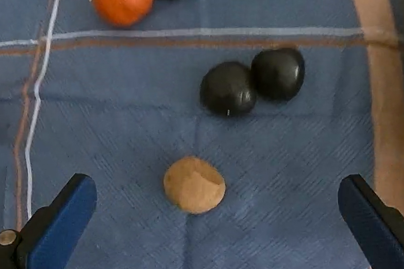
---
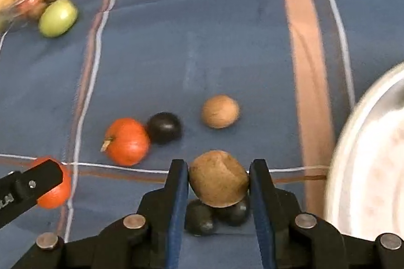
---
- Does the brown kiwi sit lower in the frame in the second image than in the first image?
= no
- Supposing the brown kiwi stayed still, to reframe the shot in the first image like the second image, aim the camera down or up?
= down
